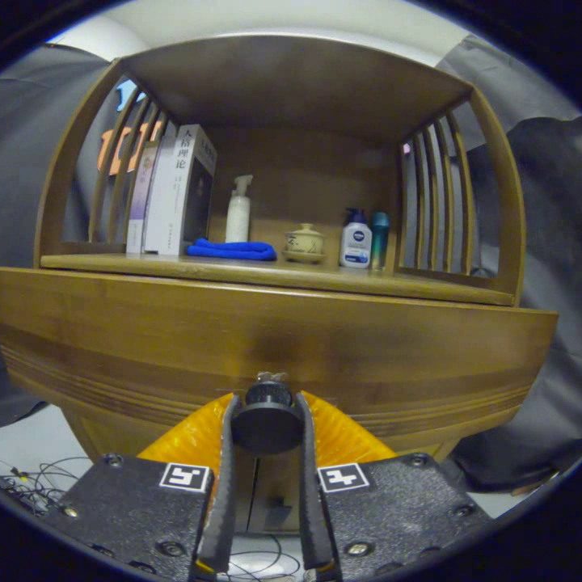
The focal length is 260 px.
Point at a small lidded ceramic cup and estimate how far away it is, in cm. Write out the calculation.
Position in the image: (305, 243)
Edge pixels: (284, 241), (324, 244)
Size in pixels = √((324 - 284)² + (244 - 241)²) = 40 px
Physical size ≈ 7.4 cm
Depth = focal length · physical size / size in pixels = 260 · 7.4 / 40 = 48.1 cm
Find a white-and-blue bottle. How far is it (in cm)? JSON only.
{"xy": [356, 238], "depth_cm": 50.2}
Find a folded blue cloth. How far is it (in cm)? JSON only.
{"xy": [231, 250], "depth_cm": 40.4}
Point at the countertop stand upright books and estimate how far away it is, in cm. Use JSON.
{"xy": [172, 190], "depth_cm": 36.9}
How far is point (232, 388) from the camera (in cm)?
15.3
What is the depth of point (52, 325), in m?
0.15
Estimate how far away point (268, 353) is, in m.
0.15
